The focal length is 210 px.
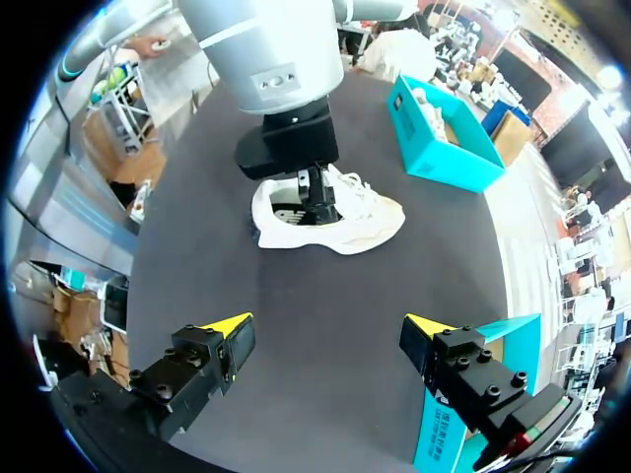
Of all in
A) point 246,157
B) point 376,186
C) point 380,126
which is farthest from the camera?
point 380,126

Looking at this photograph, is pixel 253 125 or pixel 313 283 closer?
pixel 313 283

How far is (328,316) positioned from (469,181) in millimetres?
541

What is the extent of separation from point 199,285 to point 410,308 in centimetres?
41.1

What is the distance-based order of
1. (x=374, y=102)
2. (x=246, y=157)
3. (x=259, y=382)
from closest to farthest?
(x=246, y=157)
(x=259, y=382)
(x=374, y=102)

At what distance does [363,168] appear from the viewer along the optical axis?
1.568ft

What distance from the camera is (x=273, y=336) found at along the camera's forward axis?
323mm

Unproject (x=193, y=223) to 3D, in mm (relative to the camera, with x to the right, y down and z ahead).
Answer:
(-279, -40, 361)

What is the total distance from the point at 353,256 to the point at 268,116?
29.6 cm

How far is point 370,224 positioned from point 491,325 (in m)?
0.400

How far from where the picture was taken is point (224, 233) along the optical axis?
367 millimetres

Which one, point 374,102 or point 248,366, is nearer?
point 248,366

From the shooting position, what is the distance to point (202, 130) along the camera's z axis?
1.462 feet

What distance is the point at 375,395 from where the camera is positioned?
1.018ft

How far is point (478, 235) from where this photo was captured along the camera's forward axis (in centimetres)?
48.6

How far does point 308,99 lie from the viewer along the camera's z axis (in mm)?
121

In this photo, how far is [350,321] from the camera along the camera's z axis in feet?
1.164

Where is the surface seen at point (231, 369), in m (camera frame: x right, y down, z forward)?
(-0.043, 0.055, 0.071)

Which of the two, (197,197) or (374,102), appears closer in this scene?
(197,197)

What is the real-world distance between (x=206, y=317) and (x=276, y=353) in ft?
0.463

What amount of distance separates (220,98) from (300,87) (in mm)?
653

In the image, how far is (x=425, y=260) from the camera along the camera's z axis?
0.423m

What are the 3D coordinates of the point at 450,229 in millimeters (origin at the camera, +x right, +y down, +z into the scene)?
(309, -34, 468)
